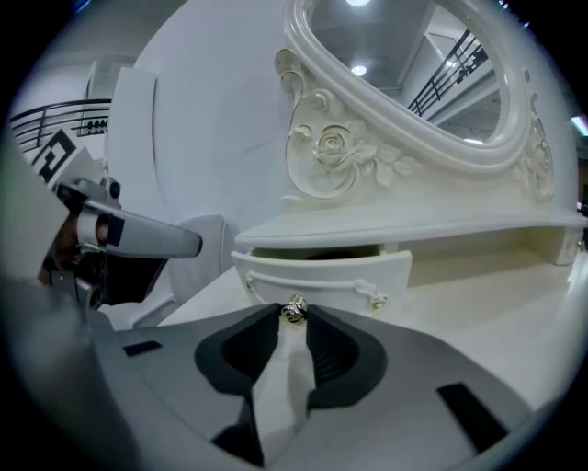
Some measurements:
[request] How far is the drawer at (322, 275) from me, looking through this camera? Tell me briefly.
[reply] Looks like 0.09 m.
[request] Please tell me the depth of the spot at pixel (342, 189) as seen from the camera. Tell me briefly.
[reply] Around 0.21 m.
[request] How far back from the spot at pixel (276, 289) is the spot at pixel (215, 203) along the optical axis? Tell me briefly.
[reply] Close to 0.27 m.
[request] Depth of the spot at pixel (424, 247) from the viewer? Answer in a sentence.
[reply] Its depth is about 0.18 m.
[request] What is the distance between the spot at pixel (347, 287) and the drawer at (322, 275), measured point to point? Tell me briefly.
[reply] Looks like 0.02 m.
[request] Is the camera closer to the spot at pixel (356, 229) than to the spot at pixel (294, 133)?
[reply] yes
